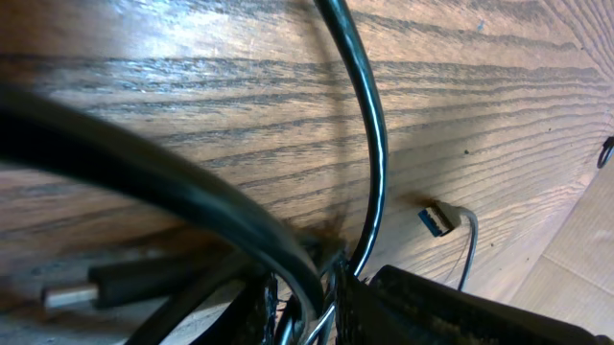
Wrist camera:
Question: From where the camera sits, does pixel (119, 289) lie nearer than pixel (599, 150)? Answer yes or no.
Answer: yes

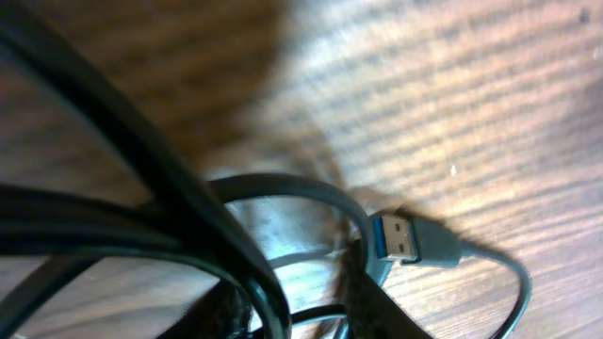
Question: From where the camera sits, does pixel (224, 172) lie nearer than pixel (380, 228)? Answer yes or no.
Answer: yes

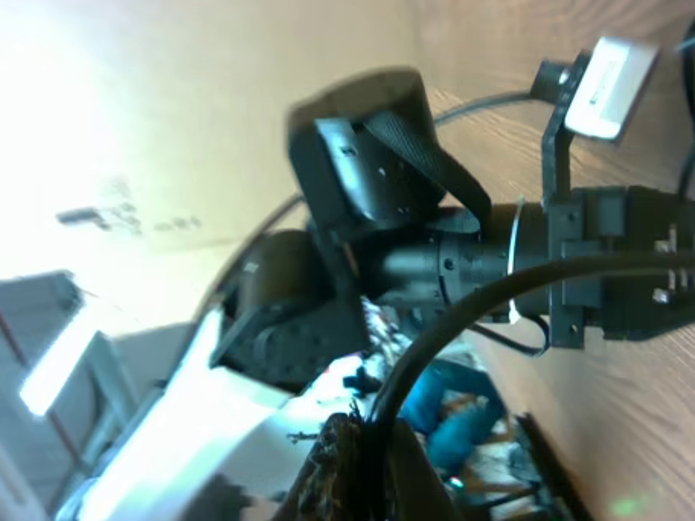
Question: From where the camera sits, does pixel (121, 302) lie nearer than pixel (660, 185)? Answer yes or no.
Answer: no

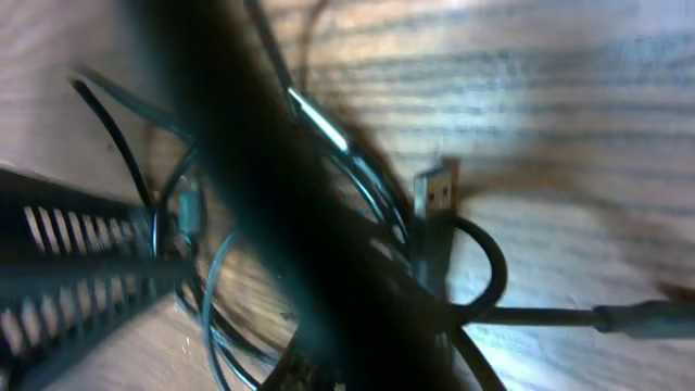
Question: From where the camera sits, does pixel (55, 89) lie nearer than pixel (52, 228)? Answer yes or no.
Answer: no

